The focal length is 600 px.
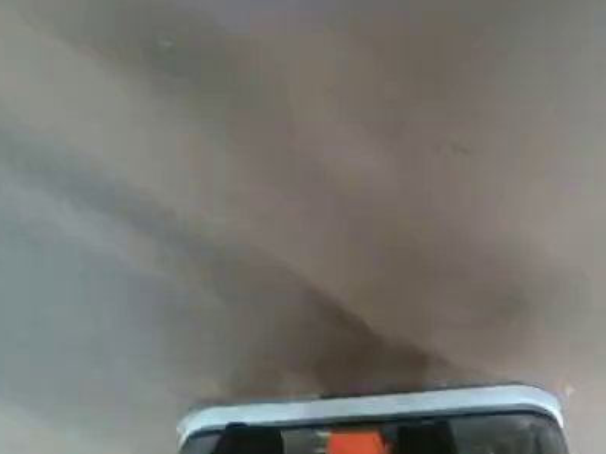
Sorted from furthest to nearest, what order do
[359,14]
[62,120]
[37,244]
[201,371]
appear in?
[201,371], [37,244], [62,120], [359,14]

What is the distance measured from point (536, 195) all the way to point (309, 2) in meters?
0.069

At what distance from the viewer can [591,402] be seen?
186 mm

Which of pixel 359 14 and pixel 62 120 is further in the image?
pixel 62 120

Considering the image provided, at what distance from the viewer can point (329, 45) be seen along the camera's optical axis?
0.122 meters

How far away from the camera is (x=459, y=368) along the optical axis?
0.181m

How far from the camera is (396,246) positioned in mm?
153

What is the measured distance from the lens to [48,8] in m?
0.125

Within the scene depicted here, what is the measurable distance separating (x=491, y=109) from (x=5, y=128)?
109mm

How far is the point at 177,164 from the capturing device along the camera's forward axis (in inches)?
5.70

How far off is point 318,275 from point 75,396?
10.3 centimetres

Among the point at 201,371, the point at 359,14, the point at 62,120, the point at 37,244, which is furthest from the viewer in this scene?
the point at 201,371

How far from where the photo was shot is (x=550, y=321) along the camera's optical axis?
164mm

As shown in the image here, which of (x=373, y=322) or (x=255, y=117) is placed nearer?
(x=255, y=117)

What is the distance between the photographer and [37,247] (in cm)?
16.6

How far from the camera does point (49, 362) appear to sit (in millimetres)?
197

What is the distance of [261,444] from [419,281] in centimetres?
6.0

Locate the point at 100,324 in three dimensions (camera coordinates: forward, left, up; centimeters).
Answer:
(18.3, 5.9, -2.9)

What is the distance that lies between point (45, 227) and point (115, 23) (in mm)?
62

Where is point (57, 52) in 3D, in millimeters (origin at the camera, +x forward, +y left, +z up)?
(131, 50, 36)

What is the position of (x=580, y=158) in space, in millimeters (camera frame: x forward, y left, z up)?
(131, -64, 16)

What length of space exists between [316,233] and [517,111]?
5.8cm

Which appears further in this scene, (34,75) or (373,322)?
(373,322)
